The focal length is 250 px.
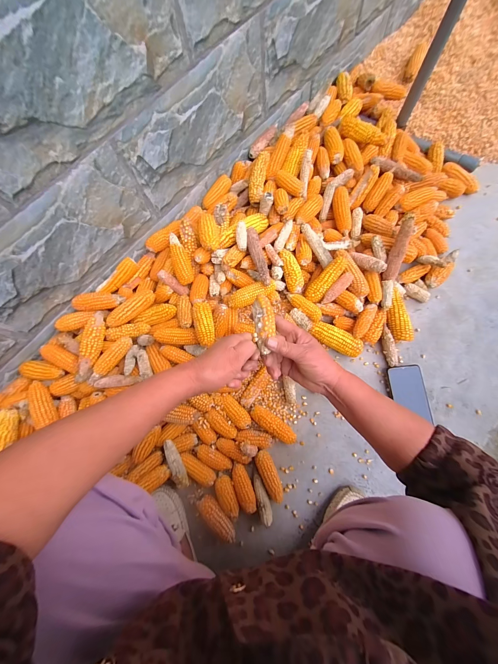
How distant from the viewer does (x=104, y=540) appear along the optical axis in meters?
0.27

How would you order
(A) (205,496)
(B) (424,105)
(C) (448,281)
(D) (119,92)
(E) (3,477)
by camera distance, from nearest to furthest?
(E) (3,477) → (D) (119,92) → (A) (205,496) → (C) (448,281) → (B) (424,105)

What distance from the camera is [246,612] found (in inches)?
7.15

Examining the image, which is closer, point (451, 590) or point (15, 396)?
point (451, 590)

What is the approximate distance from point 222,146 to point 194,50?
18.5cm

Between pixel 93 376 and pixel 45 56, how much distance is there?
50.4cm

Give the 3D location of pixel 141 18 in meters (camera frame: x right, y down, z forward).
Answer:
(-0.159, -0.463, 0.371)

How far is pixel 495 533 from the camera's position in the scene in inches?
8.03

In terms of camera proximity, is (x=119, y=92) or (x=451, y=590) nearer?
(x=451, y=590)

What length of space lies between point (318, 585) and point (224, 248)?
1.973 ft

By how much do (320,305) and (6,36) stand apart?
62.1cm

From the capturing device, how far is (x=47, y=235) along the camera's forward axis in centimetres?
45.5

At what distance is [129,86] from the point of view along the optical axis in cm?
41.1

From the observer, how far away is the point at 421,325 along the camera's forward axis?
0.62m

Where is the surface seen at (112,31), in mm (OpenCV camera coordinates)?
(-194, -427, 357)

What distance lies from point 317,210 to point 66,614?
2.644 ft

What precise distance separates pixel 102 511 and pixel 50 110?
536 millimetres

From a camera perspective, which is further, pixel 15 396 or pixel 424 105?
pixel 424 105

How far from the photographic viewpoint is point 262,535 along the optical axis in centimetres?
54.4

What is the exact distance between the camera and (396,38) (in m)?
0.84

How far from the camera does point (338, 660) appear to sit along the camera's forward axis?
0.12 meters

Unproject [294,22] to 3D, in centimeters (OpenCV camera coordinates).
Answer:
(10.2, -68.9, 55.9)

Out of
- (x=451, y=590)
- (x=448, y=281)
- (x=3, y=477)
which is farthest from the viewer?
(x=448, y=281)
